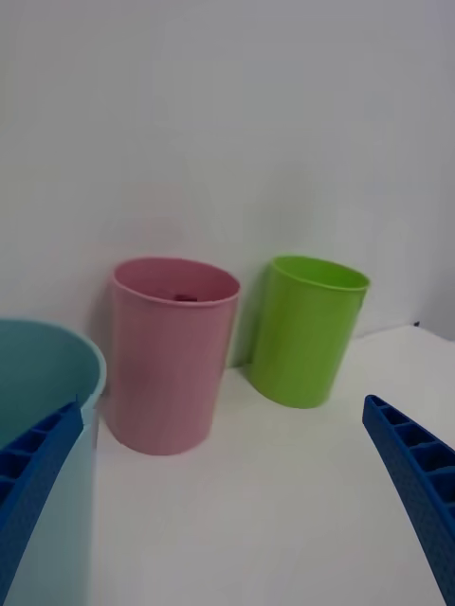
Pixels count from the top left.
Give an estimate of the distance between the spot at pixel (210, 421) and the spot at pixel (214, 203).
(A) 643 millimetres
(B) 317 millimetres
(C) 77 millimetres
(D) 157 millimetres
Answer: (B)
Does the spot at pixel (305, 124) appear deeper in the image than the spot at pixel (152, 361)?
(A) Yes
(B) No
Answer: (A)
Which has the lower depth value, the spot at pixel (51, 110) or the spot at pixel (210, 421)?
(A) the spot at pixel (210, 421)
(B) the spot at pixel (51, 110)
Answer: (B)
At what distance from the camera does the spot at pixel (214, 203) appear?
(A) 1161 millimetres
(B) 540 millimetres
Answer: (B)
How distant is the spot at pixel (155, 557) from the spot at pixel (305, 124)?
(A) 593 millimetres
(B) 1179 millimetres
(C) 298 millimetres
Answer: (A)
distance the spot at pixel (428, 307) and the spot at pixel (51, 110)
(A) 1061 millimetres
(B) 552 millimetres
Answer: (A)
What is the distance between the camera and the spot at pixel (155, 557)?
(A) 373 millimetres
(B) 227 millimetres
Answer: (A)
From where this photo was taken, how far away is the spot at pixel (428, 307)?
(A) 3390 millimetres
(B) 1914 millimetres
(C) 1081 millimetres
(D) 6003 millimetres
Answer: (C)
